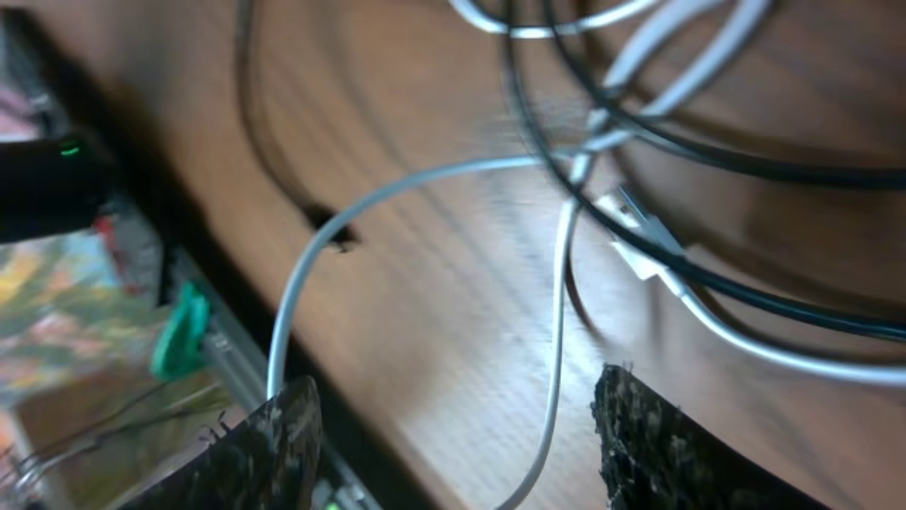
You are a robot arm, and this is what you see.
1. What is the Euclidean distance from the gripper fingertips to the green clip at (180, 333)? Give it in meters. Answer in JSON.
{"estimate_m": 0.248}
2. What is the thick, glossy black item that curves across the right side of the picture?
It is a black cable.
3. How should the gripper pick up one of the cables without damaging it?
Grip it gently, avoiding sharp bends.
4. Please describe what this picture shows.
Several black, white and grey cables lie across a brown wooden surface, with two dark, worn gripper fingers at the lower edge and a dark-edged area of colourful items to the left.
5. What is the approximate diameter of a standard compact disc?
About 12 centimetres.
6. Give me the side offset to the black rail at (213, 319), measured from the fingertips. Give it in meters. Answer in JSON. Positive means right.
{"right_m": -0.142}
